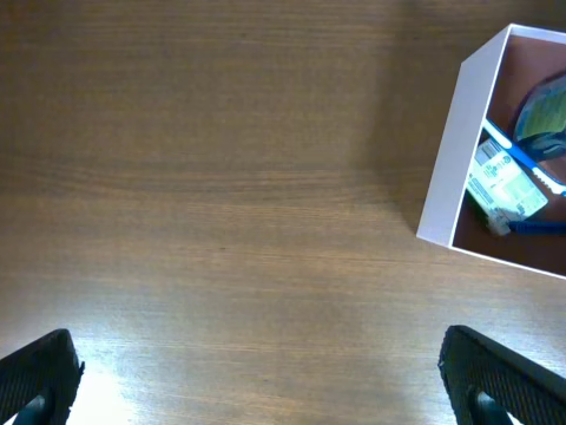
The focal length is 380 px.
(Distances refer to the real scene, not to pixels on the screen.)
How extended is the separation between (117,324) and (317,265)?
248 mm

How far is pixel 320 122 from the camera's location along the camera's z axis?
42.4 centimetres

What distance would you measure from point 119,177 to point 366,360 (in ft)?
1.151

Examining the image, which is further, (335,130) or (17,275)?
(17,275)

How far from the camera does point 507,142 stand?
14.80 inches

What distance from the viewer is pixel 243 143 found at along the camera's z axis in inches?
16.91

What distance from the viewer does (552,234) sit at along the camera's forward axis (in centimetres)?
41.2

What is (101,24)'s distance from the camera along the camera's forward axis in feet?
1.426

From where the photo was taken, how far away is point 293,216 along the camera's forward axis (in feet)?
1.408

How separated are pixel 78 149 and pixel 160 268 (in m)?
0.172

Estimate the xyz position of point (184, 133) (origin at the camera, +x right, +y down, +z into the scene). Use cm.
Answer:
(-11.3, -9.0, 43.3)

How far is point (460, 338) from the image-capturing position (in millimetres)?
90

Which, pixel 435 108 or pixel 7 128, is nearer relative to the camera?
pixel 435 108

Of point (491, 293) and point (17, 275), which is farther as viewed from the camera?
point (17, 275)

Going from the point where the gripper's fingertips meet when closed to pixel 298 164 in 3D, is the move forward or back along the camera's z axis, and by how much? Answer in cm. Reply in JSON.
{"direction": "forward", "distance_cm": 33.2}

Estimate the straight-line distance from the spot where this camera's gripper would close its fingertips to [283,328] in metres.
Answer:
0.353

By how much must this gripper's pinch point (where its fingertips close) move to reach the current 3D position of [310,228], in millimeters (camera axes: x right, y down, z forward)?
(35, -16, 333)

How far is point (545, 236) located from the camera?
16.22 inches

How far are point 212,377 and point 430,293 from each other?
0.265 m

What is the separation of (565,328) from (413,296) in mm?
161

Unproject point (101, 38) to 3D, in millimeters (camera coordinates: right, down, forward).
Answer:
(-212, -203, 435)

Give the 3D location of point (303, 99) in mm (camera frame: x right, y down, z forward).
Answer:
(22, -124, 424)

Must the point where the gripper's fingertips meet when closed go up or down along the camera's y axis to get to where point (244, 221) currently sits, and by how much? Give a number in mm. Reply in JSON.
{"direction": "up", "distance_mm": 24}

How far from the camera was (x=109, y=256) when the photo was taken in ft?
1.454

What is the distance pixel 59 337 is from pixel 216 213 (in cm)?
35.0
